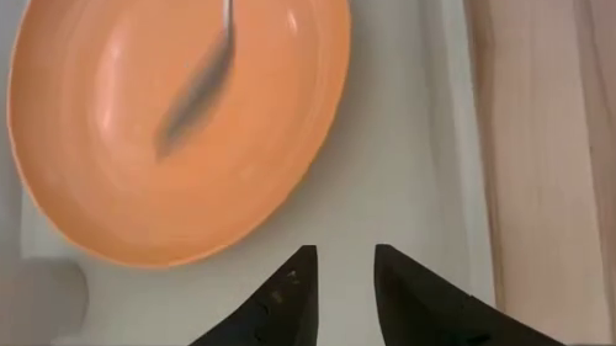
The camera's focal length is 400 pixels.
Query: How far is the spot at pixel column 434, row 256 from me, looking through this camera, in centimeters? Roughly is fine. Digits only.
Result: 21
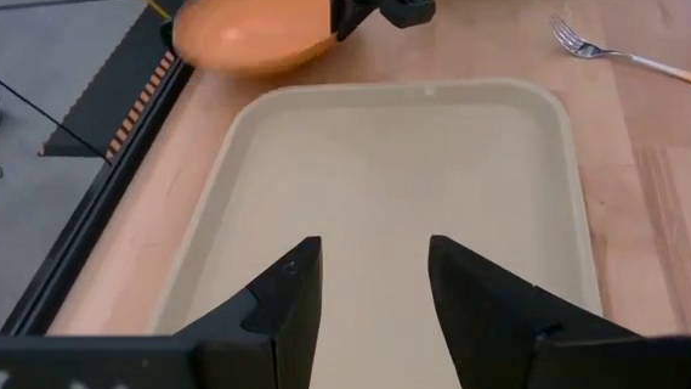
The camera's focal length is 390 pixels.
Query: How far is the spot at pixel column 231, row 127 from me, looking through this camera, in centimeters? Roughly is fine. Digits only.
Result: 47
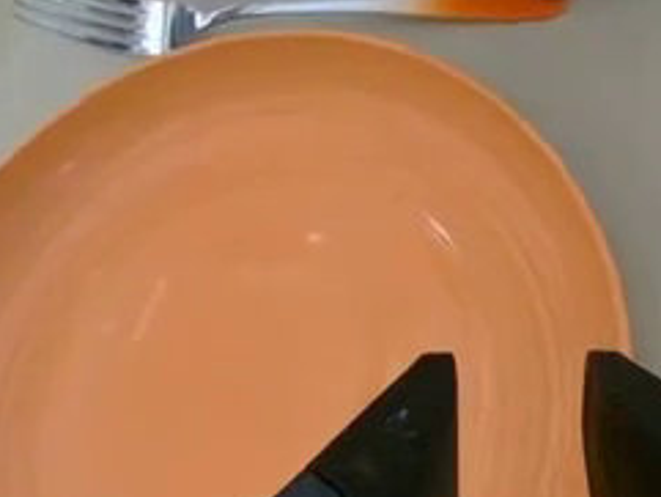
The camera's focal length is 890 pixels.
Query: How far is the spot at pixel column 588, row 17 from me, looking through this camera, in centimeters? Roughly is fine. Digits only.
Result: 31
